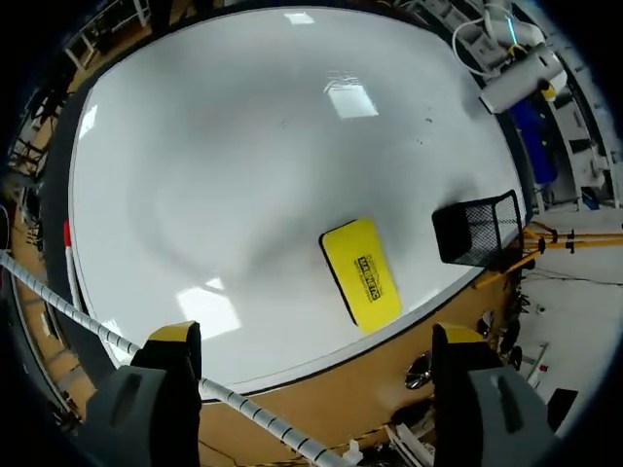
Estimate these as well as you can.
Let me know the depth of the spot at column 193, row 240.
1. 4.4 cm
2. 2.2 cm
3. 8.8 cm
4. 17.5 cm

4

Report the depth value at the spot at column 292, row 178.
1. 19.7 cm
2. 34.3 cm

1

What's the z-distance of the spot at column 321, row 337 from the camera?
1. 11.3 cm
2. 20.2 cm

2

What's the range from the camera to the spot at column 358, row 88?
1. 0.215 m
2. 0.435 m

1

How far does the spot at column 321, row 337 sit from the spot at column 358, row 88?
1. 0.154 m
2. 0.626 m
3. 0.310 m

3

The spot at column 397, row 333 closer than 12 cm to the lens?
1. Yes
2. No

2

